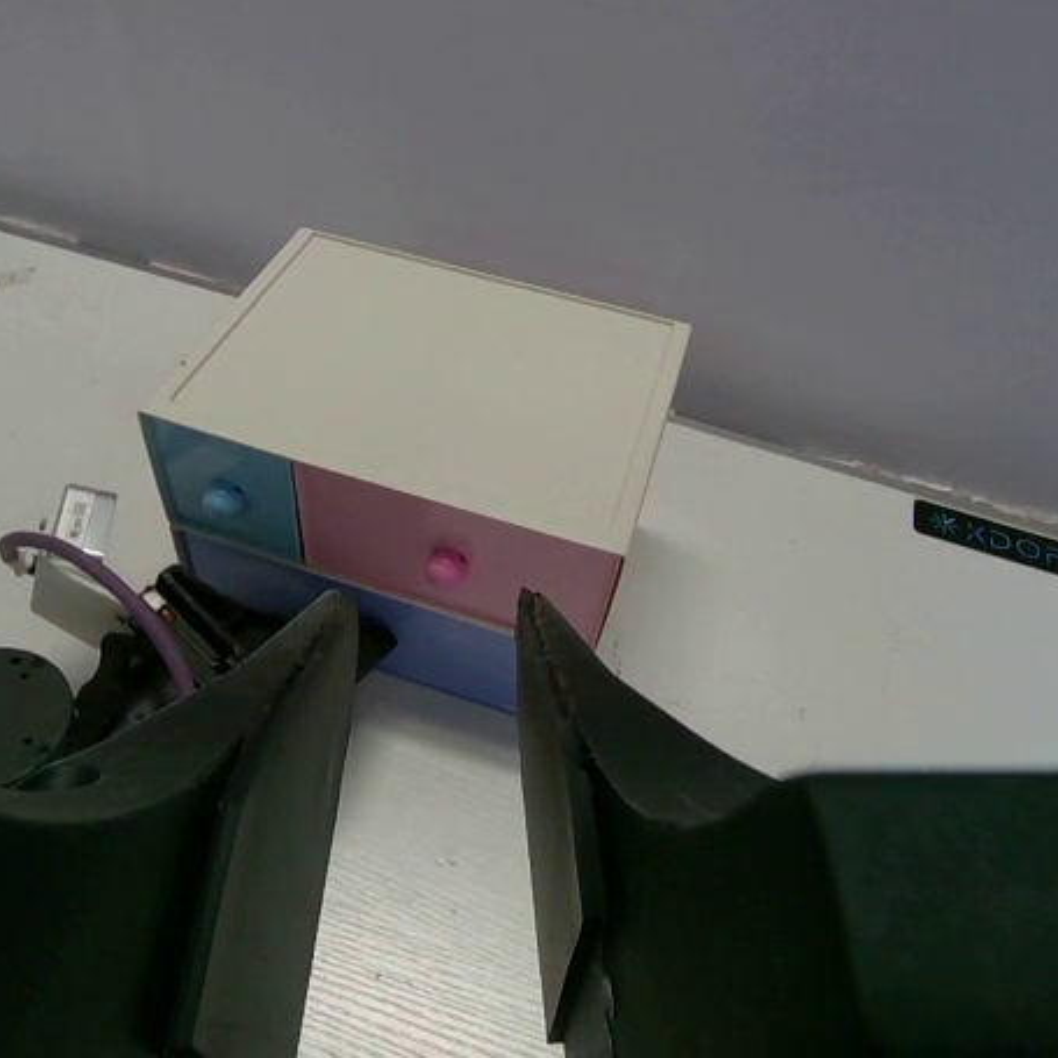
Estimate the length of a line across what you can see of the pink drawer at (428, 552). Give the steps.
True span: about 14.7 cm
Edge pixels: (302, 515), (605, 604)
Span in pixels = sqrt((605 - 302)^2 + (604 - 515)^2) = 316 px
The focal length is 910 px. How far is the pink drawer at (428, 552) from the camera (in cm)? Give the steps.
Depth = focal length * true span / span in pixels = 910 * 14.7 / 316 = 42.3 cm
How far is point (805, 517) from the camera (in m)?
0.622
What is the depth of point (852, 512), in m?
0.629
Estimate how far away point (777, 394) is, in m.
0.672
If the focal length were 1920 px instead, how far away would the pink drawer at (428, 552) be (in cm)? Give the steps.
Depth = focal length * true span / span in pixels = 1920 * 14.7 / 316 = 89.3 cm
